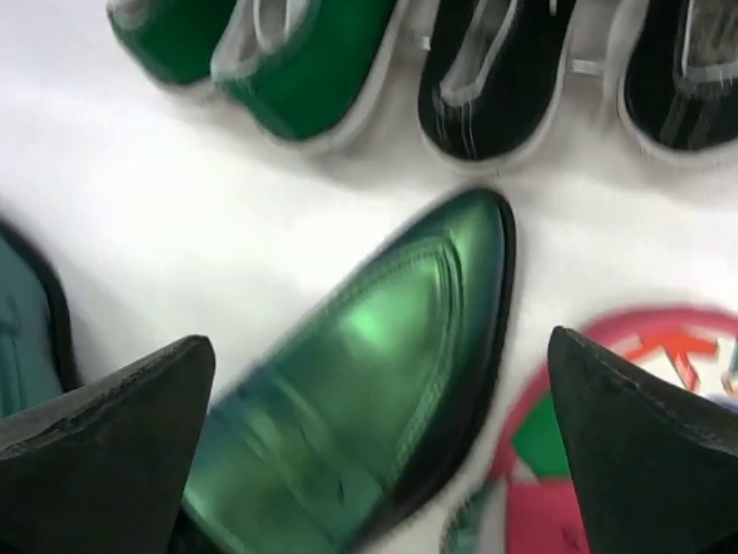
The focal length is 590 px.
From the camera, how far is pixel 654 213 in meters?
0.29

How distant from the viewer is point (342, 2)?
0.906ft

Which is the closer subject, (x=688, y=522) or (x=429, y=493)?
(x=688, y=522)

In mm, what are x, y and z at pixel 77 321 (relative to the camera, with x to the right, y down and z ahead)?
(-190, 29, 391)

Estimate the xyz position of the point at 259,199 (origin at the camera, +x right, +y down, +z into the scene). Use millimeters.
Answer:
(-67, -47, 361)

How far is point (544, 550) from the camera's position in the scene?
212 millimetres

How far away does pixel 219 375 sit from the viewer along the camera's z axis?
1.153 ft

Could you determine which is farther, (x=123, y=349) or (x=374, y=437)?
(x=123, y=349)

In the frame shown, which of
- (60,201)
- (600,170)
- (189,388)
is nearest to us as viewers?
(189,388)

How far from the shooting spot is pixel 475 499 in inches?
9.74

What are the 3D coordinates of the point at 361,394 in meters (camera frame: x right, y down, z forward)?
(-0.003, 0.052, 0.260)

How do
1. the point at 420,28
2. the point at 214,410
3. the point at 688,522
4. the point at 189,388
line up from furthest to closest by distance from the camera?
the point at 420,28
the point at 214,410
the point at 189,388
the point at 688,522

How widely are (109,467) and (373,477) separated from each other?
6.69 inches

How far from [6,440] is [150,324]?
11.81 inches

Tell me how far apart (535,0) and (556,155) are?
0.09 meters

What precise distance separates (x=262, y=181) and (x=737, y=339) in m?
0.27

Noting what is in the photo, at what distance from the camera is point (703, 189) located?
282 millimetres

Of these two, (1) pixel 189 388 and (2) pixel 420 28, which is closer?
(1) pixel 189 388

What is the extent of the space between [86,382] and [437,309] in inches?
9.72

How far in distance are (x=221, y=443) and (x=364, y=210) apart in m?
0.15

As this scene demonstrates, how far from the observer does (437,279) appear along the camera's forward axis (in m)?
0.27

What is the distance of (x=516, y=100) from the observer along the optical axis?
24.5 centimetres

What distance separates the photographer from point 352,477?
0.25m
